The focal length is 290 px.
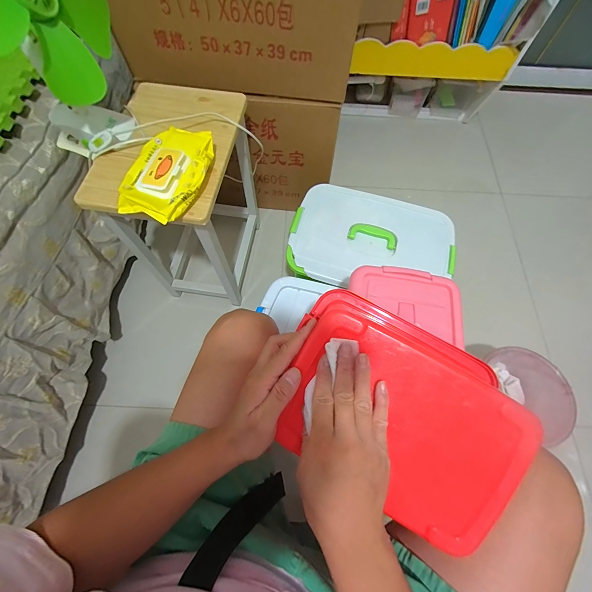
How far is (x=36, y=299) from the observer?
1.964ft

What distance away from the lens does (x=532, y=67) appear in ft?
4.702

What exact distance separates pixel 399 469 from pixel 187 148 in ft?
1.868

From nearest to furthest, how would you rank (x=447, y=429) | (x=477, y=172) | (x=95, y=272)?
1. (x=447, y=429)
2. (x=95, y=272)
3. (x=477, y=172)

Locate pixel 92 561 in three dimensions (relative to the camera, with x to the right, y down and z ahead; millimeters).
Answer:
(-175, 228, 253)

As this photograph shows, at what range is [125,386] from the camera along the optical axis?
847 millimetres

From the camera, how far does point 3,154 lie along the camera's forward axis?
56.3cm

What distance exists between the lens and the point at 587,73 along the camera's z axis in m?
1.424

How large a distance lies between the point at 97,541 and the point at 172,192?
46.1cm

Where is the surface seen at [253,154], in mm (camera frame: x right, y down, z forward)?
(-118, -392, 818)

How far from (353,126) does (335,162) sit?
239mm

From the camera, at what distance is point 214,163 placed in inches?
21.30

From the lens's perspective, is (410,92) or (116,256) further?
(410,92)

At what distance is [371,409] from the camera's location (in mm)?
270

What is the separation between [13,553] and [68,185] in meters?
0.685

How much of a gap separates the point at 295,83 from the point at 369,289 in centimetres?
50.3

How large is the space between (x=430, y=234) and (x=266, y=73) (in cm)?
53.7

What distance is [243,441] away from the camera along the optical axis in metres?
0.275

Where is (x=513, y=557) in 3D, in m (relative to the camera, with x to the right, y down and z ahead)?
(0.218, 0.262, 0.295)

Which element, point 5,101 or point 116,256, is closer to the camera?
point 5,101

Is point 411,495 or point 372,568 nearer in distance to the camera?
point 372,568

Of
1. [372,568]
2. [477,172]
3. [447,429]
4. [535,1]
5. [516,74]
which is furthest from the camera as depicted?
[516,74]

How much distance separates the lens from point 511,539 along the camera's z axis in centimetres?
30.1
